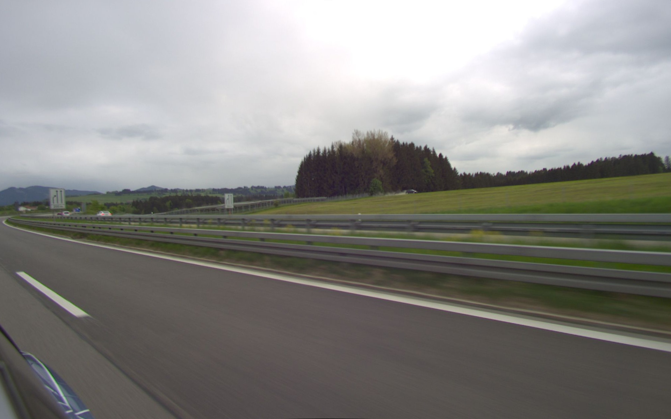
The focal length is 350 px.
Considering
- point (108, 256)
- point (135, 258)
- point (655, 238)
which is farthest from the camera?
point (108, 256)

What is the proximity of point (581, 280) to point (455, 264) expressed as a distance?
5.95 feet

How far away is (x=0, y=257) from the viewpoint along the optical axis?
12260mm

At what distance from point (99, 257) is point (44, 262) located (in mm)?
1490

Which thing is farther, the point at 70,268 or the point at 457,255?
the point at 70,268

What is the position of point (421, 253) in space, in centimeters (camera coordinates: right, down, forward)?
(170, 82, 649)

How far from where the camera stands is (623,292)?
469 centimetres

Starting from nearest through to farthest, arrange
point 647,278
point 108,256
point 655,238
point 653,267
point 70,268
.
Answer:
point 647,278 → point 653,267 → point 655,238 → point 70,268 → point 108,256

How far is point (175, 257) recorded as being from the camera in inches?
476

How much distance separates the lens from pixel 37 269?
9355 millimetres

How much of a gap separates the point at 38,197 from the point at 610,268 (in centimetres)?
4391

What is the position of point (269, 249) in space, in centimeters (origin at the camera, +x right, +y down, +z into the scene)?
(-162, 107, 940)

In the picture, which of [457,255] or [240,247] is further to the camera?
[240,247]

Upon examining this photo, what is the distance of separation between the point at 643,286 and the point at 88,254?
15.6 meters

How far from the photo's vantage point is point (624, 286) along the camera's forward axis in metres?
4.62

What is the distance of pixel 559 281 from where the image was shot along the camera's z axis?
5.03 metres

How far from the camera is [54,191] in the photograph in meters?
35.2

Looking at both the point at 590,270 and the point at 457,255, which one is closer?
the point at 590,270

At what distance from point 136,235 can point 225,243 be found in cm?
766

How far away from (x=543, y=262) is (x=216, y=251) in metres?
9.01

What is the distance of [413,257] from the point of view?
666 cm

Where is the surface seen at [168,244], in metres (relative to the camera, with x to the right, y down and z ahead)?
(-6.20, 1.36, 13.40)

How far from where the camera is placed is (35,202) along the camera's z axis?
3410 cm
